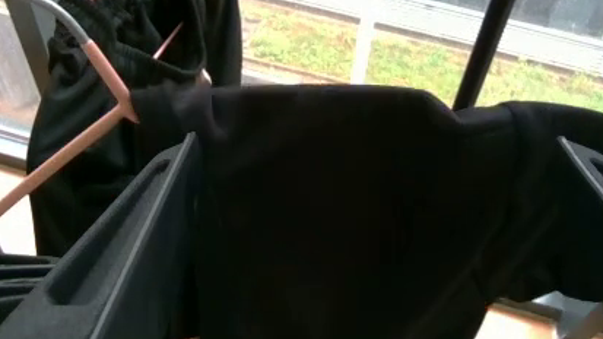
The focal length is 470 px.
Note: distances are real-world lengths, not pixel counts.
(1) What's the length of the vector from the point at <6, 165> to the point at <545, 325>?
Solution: As the crow flies, the point at <6, 165> to the point at <545, 325> is 6.1 feet.
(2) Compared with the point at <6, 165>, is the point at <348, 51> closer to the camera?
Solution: Yep.
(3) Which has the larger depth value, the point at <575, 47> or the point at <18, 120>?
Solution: Comparing how far the point at <575, 47> and the point at <18, 120> are from the camera, the farther is the point at <18, 120>.
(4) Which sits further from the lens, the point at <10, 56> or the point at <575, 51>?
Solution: Comparing how far the point at <575, 51> and the point at <10, 56> are from the camera, the farther is the point at <10, 56>.
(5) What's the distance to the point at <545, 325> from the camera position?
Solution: The camera is separated from the point at <545, 325> by 4.6 feet.
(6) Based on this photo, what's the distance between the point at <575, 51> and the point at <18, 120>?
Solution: A straight line from the point at <575, 51> to the point at <18, 120> would be 5.2 feet long.
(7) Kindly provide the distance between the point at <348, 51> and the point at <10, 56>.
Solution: Measured point to point, the point at <348, 51> and the point at <10, 56> are 2.9 feet apart.
